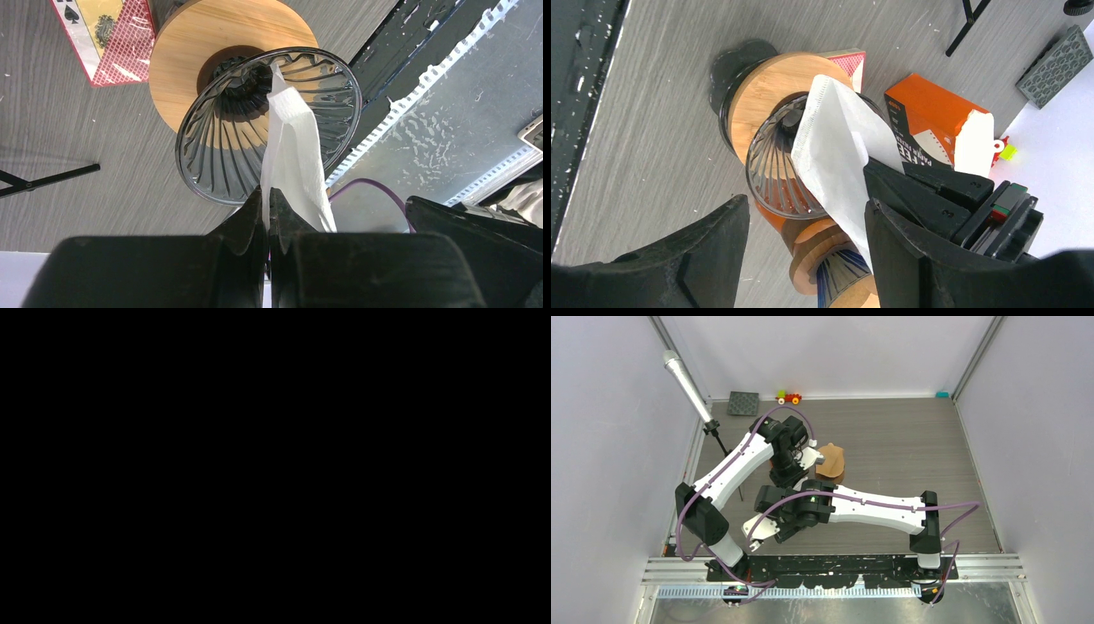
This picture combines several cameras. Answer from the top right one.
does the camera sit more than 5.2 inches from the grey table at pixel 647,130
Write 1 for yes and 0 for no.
1
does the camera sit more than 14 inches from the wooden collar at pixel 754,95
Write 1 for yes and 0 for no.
0
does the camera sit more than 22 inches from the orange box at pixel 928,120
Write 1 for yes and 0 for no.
0
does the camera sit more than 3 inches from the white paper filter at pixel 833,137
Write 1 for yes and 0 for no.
1
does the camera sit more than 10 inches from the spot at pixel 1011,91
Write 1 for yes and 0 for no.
1
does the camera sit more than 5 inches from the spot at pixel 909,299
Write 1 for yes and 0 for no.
0
